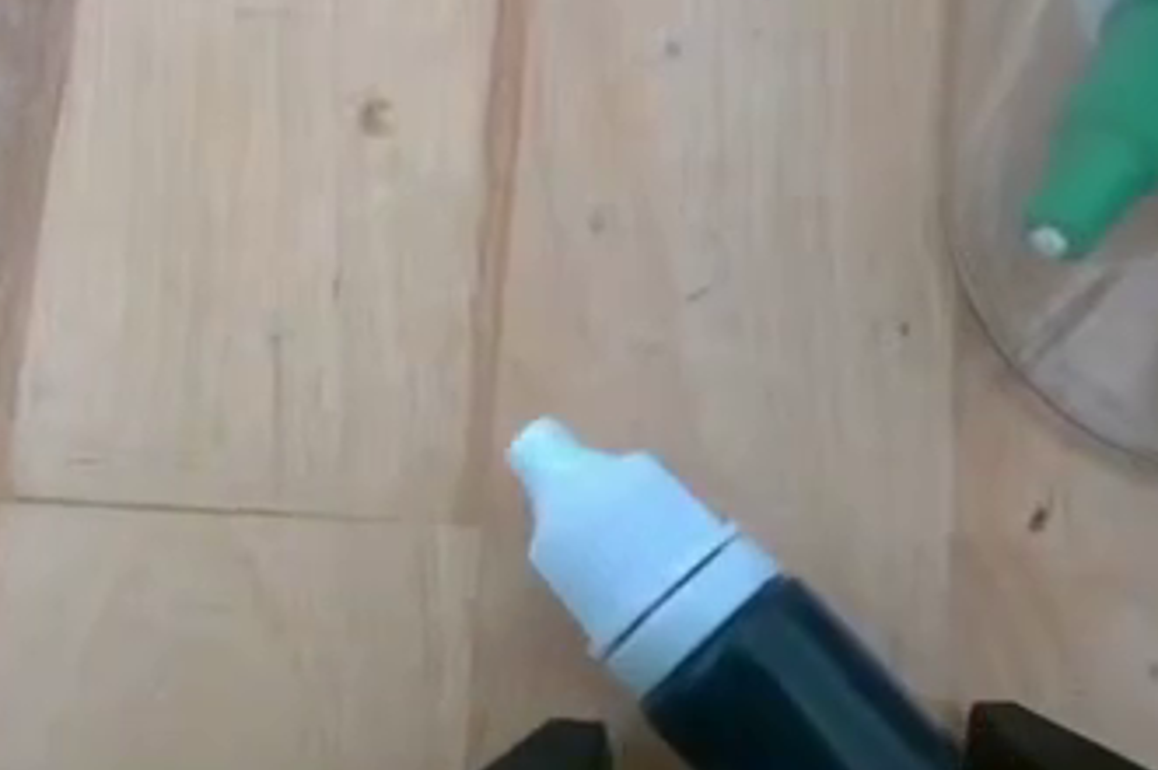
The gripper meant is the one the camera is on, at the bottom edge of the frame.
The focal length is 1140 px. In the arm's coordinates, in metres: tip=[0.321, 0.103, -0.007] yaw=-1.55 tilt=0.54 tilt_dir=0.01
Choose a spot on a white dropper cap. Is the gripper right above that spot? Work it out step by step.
White dropper cap: pixel (634, 551)
Going straight down, the gripper lands at: (792, 750)
Error right in the image: about -0.015 m
Error up in the image: about 0.016 m
Image right, in the arm's axes = (cos(yaw), sin(yaw)) = (cos(-1.55), sin(-1.55)) = (0.021, -1.000)
Image up, in the arm's axes = (-sin(yaw), cos(yaw)) = (1.000, 0.021)
Move = error right * image right + error up * image up = -0.015 * (0.021, -1.000) + 0.016 * (1.000, 0.021) = (0.016, 0.015) m
New position = tip + move = (0.321, 0.103) + (0.016, 0.015) = (0.337, 0.118) m
Length of the move = sqrt(0.016^2 + 0.015^2) = 0.022 m
Lined up (within 0.02 m)? 0.022 >= 0.02, so no
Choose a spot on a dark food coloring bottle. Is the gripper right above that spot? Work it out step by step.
Dark food coloring bottle: pixel (760, 684)
Going straight down, the gripper lands at: (792, 750)
Error right in the image: about -0.004 m
Error up in the image: about 0.005 m
Image right, in the arm's axes = (cos(yaw), sin(yaw)) = (cos(-1.55), sin(-1.55)) = (0.021, -1.000)
Image up, in the arm's axes = (-sin(yaw), cos(yaw)) = (1.000, 0.021)
Move = error right * image right + error up * image up = -0.004 * (0.021, -1.000) + 0.005 * (1.000, 0.021) = (0.005, 0.004) m
New position = tip + move = (0.321, 0.103) + (0.005, 0.004) = (0.326, 0.107) m
Length of the move = sqrt(0.005^2 + 0.004^2) = 0.006 m
Lined up (within 0.02 m)? 0.006 < 0.02, so yes
